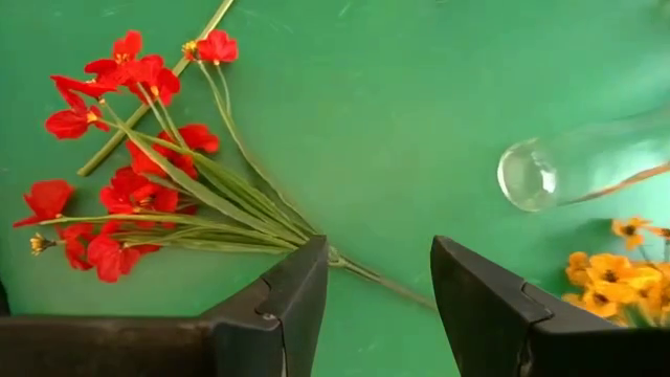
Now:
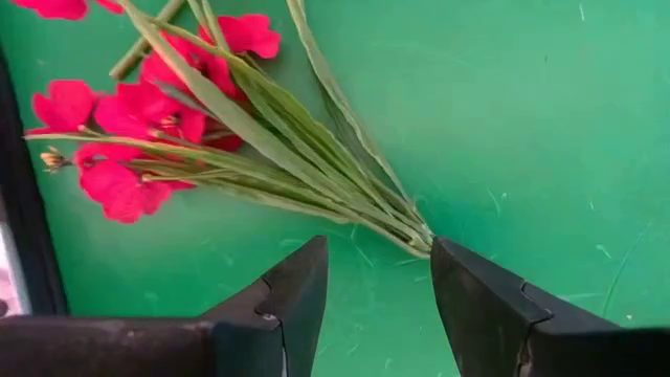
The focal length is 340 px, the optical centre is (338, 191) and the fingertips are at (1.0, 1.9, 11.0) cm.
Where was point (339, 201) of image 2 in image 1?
[277, 236]
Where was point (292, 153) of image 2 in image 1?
[240, 210]
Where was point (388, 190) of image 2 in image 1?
[305, 228]
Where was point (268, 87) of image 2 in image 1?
[220, 172]
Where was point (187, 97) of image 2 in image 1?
[167, 181]
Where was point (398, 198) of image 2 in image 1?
[313, 232]
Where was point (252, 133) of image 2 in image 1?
[215, 200]
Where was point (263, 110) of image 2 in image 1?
[217, 185]
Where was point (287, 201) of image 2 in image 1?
[237, 247]
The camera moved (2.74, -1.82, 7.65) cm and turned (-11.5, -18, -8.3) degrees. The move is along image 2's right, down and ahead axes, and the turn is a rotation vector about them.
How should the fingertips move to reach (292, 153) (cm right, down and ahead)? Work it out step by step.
In image 1: (240, 210)
Lens distortion: small
Corrected for the turn = (240, 210) rotated by (11.5, 18, 8.3) degrees = (352, 135)
Disparity in x = 352 - 292 = 60 px
Pixels from centre = 352 - 338 = 14 px
Depth = (focal length * move right - pixels from centre * move ahead) / disparity = (340 * 2.74 - 14 * 7.65) / 60 = (931.6 - 107.1) / 60 = 824.5 / 60 = 13.7 cm
Right of the camera = (x - centre x) * depth / focal length = (292 - 338) * 13.7 / 340 = -1.9 cm
Down from the camera = (y - centre y) * depth / focal length = (153 - 191) * 13.7 / 340 = -1.5 cm
From the fingertips = (right, down, depth) - fingertips = (-1.9, -1.5, 13.7) - (1.0, 1.9, 11.0) = (-2.9, -3.4, 2.7) cm
Between the fingers? no
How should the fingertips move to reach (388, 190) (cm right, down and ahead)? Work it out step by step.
In image 1: (305, 228)
Lens distortion: small
Corrected for the turn = (305, 228) rotated by (11.5, 18, 8.3) degrees = (413, 162)
Disparity in y = 162 - 190 = -28 px
Pixels from centre = 162 - 191 = -29 px
Depth = (focal length * move down - pixels from centre * move ahead) / disparity = (340 * (-1.82) - (-29) * 7.65) / (-28) = (-618.8 - (-221.85)) / (-28) = -396.95 / (-28) = 14.2 cm
Right of the camera = (x - centre x) * depth / focal length = (388 - 338) * 14.2 / 340 = 2.1 cm
Down from the camera = (y - centre y) * depth / focal length = (190 - 191) * 14.2 / 340 = 0.0 cm
From the fingertips = (right, down, depth) - fingertips = (2.1, 0.0, 14.2) - (1.0, 1.9, 11.0) = (1.1, -1.9, 3.2) cm
Between the fingers? no
